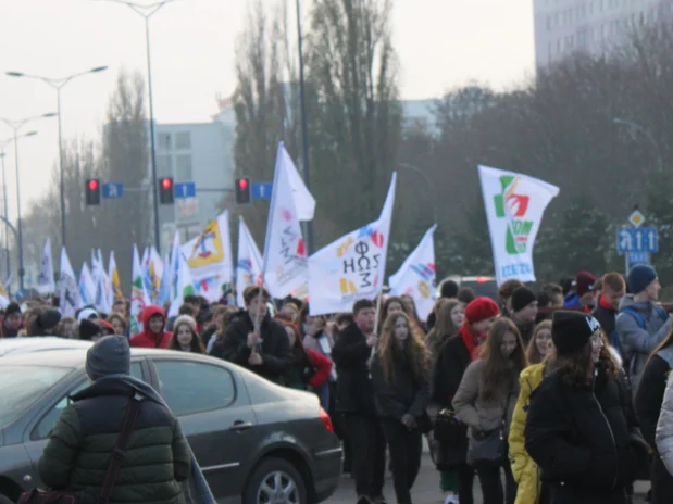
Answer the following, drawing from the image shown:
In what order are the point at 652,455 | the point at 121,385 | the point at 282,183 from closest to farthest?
the point at 121,385 → the point at 652,455 → the point at 282,183

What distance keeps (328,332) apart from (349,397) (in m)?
4.21

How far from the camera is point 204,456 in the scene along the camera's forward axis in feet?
38.2

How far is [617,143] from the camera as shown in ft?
200

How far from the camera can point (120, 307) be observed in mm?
26822

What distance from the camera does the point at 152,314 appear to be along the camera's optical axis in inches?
642

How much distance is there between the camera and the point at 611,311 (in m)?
13.3

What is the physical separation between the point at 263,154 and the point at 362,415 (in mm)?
59827

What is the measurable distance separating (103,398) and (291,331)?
28.3 feet

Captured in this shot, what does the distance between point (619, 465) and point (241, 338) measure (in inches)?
345

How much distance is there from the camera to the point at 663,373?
827 centimetres

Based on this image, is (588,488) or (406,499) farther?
(406,499)

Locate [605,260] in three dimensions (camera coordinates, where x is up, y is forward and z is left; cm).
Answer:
(-25, 4904, -821)

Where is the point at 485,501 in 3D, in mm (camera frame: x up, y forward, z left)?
(-1694, 10927, -1010)

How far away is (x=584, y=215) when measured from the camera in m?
49.6

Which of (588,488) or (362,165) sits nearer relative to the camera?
(588,488)

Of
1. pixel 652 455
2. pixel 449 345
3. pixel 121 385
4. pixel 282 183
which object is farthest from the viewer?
pixel 282 183

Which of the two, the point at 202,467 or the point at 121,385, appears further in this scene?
the point at 202,467

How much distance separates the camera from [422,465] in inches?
694

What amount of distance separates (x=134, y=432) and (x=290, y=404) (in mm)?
5473

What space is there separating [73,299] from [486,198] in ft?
64.3

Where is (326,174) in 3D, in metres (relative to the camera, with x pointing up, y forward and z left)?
(2.99, 62.29, 0.37)

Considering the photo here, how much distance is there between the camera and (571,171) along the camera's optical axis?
62.3m
